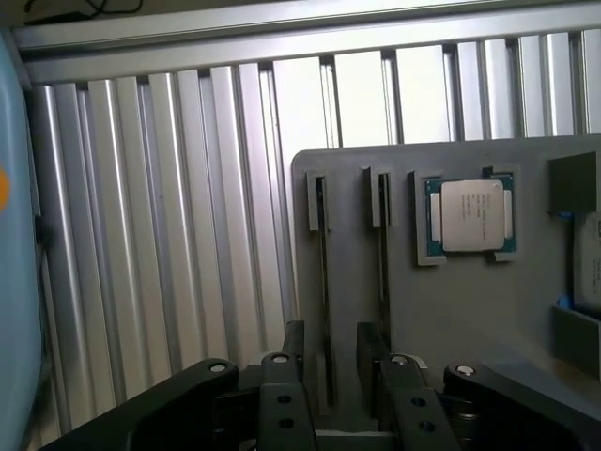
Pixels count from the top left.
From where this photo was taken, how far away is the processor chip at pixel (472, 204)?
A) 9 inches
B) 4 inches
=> A
